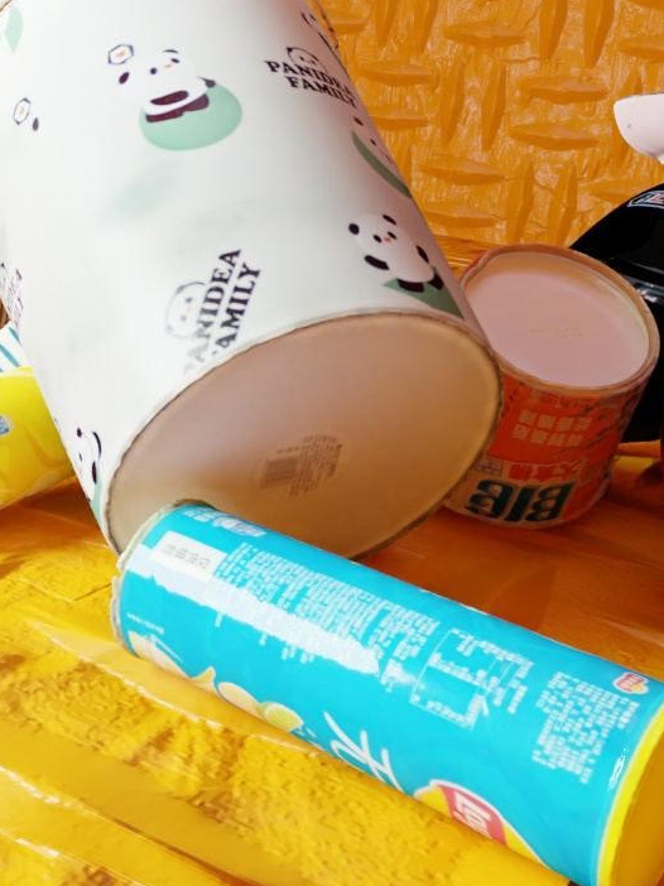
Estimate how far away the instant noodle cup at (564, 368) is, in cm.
69.7
